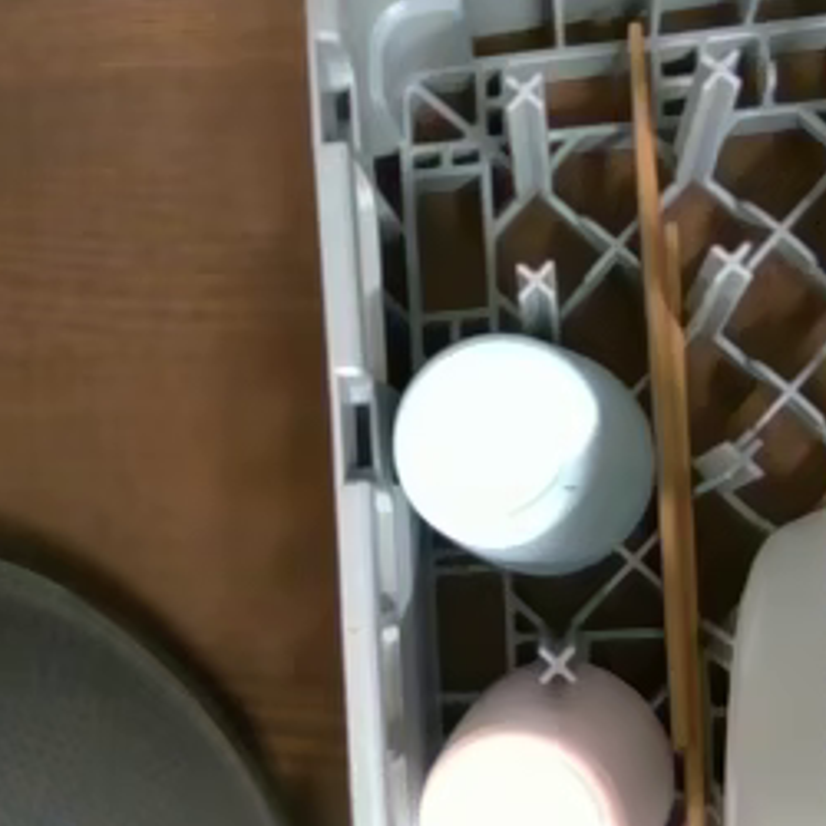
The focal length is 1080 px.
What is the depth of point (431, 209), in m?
0.389
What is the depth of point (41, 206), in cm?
42.6
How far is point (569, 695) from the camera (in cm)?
31.9
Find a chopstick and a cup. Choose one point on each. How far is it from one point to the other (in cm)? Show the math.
Chopstick: at (659, 239), depth ≈ 36.0 cm
Cup: at (520, 431), depth ≈ 28.8 cm
Difference across the image ≈ 9.1 cm
Depth difference = 36.0 - 28.8 = 7.2 cm
Straight-line distance = sqrt(difference across the image^2 + depth difference^2) = sqrt(9.1^2 + 7.2^2) = 11.6 cm
